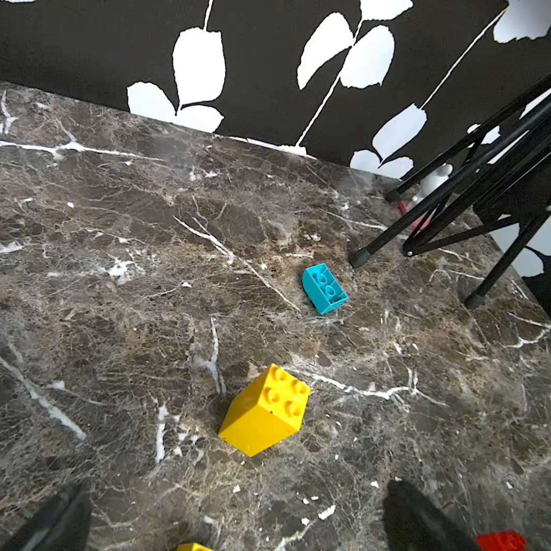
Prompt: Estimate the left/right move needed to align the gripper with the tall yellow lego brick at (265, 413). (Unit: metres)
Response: Right 0.022 m

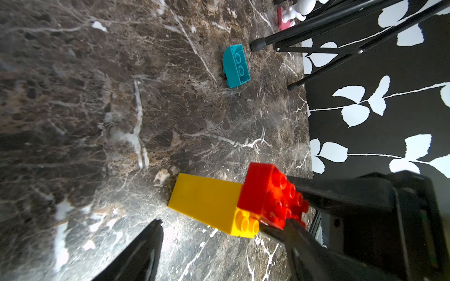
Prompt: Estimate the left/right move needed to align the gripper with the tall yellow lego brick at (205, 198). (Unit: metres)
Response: Left 0.013 m

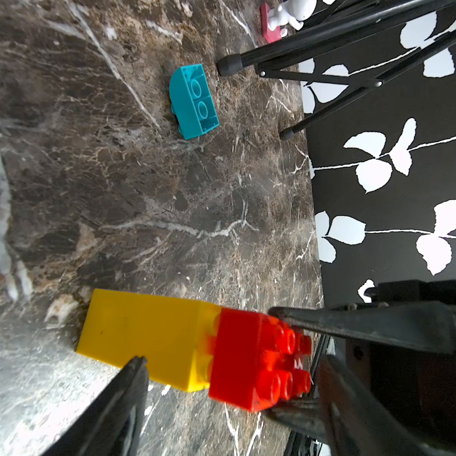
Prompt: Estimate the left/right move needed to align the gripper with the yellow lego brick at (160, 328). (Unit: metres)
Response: Left 0.029 m

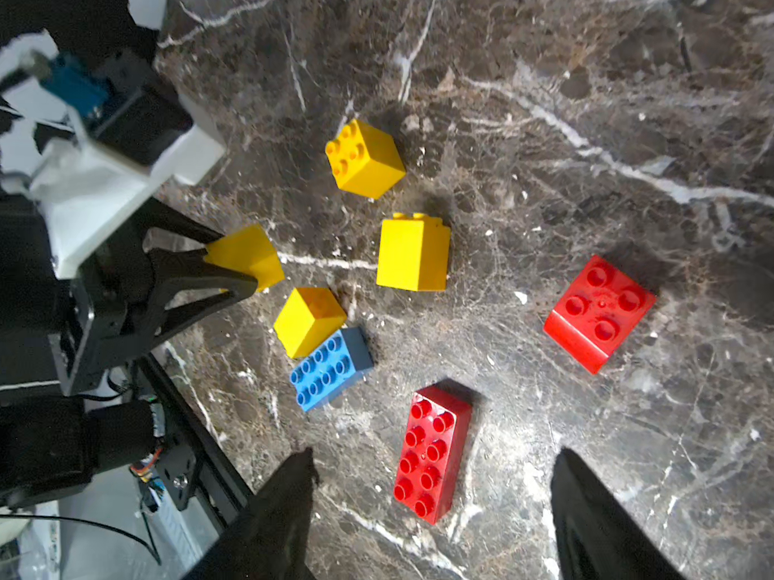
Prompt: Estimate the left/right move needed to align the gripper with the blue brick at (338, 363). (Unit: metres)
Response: Left 0.062 m

